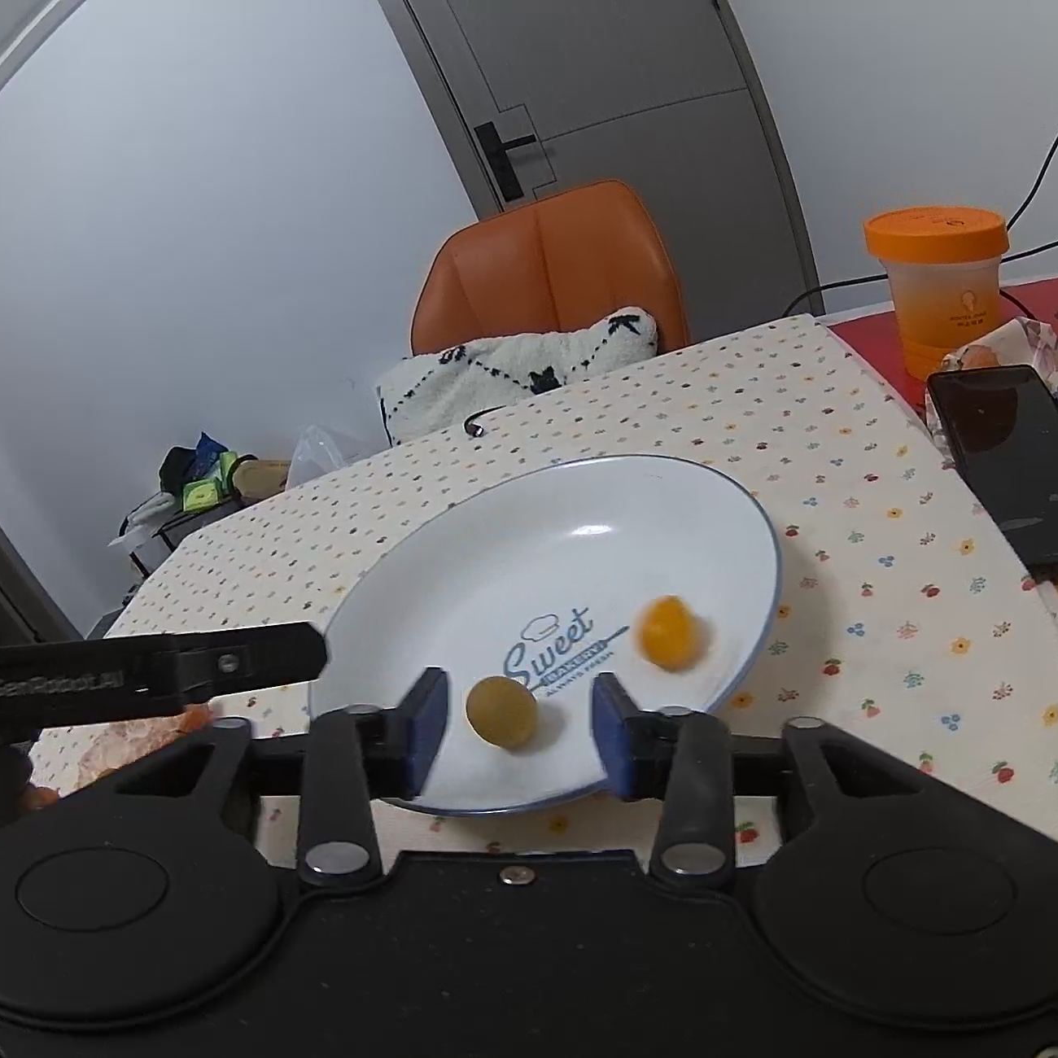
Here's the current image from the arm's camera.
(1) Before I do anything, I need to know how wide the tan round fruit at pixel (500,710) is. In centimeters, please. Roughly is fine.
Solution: 3 cm or so.
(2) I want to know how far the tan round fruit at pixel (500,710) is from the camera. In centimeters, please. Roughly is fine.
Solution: It's about 22 cm away.
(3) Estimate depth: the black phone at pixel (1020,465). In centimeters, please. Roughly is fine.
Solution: It's about 21 cm away.
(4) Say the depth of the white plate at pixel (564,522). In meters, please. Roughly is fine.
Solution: It's 0.32 m away.
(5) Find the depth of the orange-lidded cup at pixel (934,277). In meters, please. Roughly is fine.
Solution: Maybe 0.28 m.
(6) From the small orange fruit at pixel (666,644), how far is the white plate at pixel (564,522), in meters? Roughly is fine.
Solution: Just about 0.11 m.
